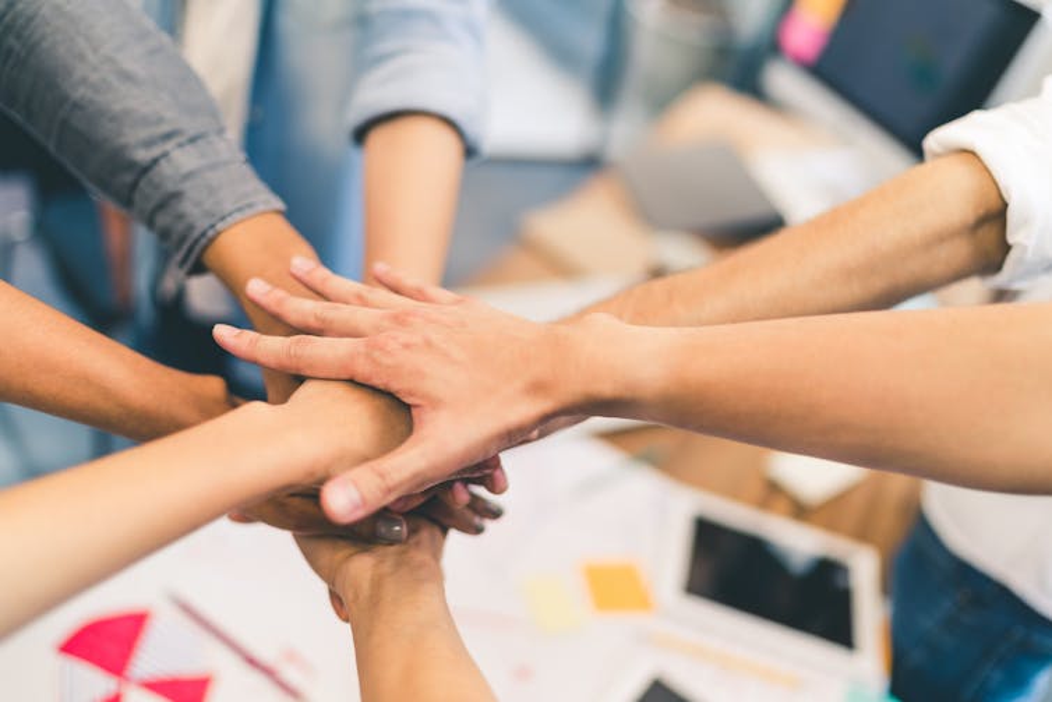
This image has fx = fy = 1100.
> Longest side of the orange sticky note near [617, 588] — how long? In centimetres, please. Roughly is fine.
In the real world, the longest dimension of the orange sticky note near [617, 588] is about 7 cm.
